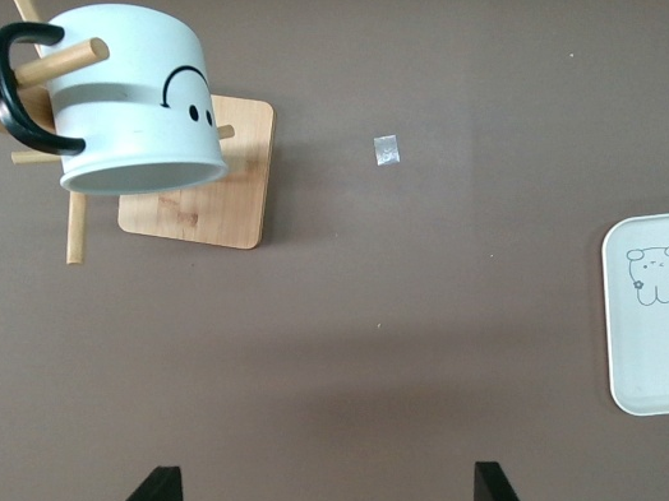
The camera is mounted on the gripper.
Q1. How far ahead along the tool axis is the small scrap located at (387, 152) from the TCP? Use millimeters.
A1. 389mm

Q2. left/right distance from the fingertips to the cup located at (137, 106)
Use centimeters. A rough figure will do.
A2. 11cm to the left

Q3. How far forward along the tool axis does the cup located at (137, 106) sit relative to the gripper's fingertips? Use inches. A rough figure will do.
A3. 4in

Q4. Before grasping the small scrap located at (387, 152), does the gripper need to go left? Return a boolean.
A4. false

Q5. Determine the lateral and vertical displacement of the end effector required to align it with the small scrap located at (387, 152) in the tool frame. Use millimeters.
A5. 36mm to the right and 177mm up

